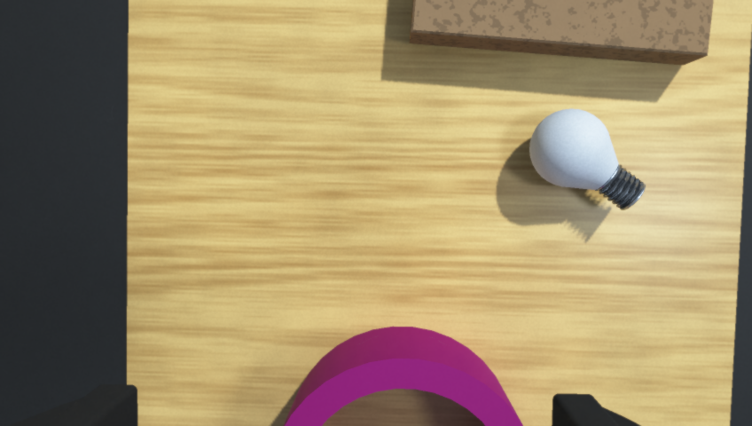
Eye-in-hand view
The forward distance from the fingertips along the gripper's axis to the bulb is 4.2 inches.
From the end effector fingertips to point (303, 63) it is 6.7 inches.
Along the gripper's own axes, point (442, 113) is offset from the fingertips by 1.2 inches to the right, 3.0 inches up and 5.4 inches forward.
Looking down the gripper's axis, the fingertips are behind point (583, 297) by 5.4 inches.
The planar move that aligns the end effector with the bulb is 3.1 inches to the right and 2.2 inches up.
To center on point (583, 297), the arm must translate right.
